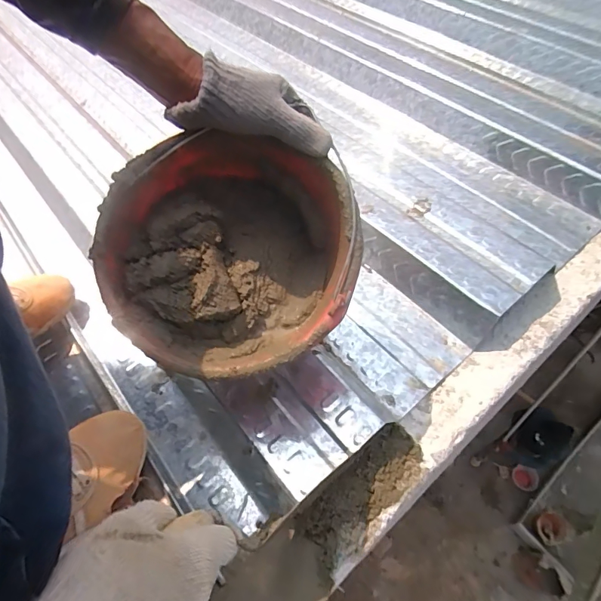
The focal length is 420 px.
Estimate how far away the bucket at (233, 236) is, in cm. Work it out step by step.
Endpoints: (89, 255), (362, 255)
True span: about 28.2 cm
Span in pixels = 362 - 89 = 273 px
Depth = focal length * true span / span in pixels = 420 * 28.2 / 273 = 43.4 cm
